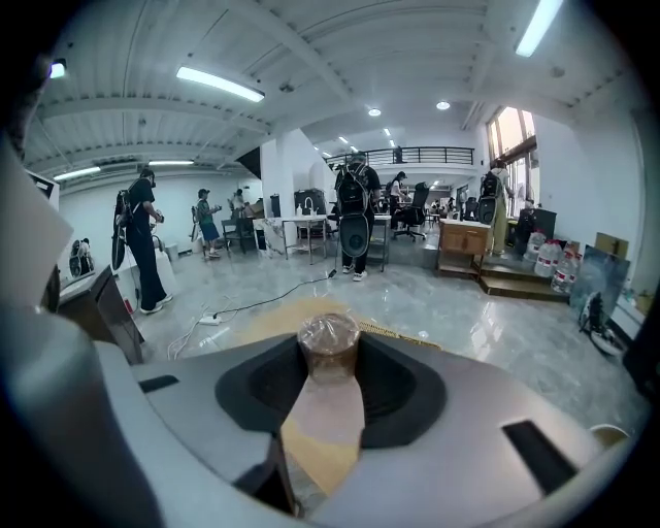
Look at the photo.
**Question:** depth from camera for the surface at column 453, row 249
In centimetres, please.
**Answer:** 175.4 cm

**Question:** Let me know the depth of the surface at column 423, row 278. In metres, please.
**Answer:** 1.977 m

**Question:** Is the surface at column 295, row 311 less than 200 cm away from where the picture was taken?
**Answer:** yes

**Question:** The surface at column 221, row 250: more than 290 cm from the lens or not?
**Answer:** yes

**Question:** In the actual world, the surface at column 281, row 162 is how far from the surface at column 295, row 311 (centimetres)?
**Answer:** 334.1 cm

